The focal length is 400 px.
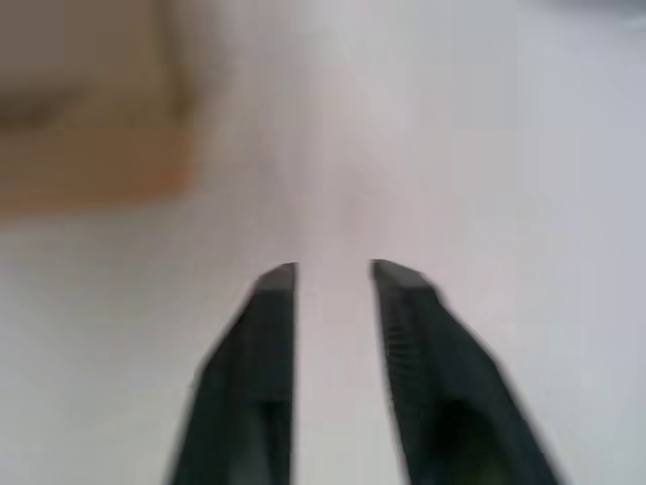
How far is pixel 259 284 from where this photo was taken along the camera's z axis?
0.082m

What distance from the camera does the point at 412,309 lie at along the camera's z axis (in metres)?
0.072

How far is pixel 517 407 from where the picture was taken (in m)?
0.063

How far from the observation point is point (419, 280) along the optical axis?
83mm

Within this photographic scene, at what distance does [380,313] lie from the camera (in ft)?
0.274

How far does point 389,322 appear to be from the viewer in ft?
0.252

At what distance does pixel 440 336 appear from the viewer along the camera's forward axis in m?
0.067

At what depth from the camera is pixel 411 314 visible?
7.1 cm

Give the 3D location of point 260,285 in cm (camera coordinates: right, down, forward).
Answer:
(-1.2, 0.9, 8.1)

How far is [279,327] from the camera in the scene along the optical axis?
0.069m
